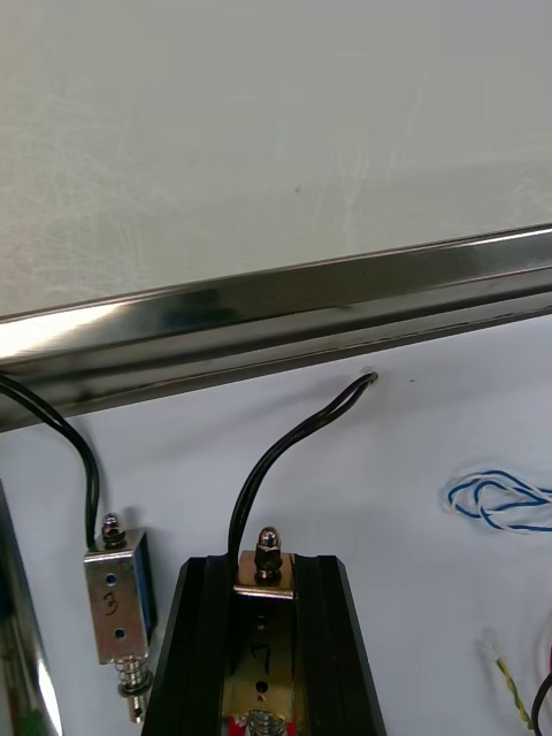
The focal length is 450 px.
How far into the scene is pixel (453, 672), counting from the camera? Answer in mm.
~148 mm
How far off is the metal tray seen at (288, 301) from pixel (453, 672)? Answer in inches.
~5.4 in
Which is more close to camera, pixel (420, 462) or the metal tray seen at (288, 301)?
the metal tray seen at (288, 301)
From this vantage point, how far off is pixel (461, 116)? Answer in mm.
~150 mm
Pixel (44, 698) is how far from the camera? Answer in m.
~0.128 m
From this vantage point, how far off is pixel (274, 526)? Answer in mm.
~139 mm
